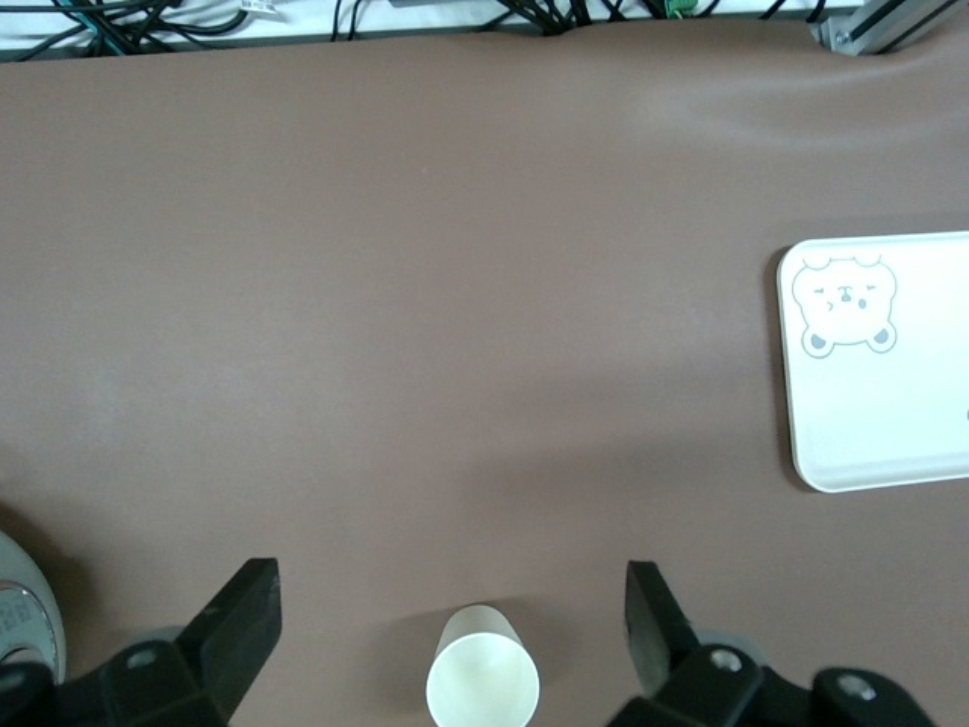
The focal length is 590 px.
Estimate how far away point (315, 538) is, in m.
0.468
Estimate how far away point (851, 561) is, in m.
0.517
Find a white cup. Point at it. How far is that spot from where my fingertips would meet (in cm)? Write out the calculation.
Where the fingertips would meet: at (452, 592), depth ≈ 16.4 cm
White cup: at (482, 680), depth ≈ 40.2 cm
Forward = object depth - fingertip depth = 40.2 - 16.4 = 23.8 cm
Right of the fingertips ≈ 0.5 cm
Down from the fingertips ≈ 15.2 cm
Distance = sqrt(forward^2 + right^2 + down^2) = sqrt(23.8^2 + 0.5^2 + 15.2^2) = 28.2 cm
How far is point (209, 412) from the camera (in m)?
0.463
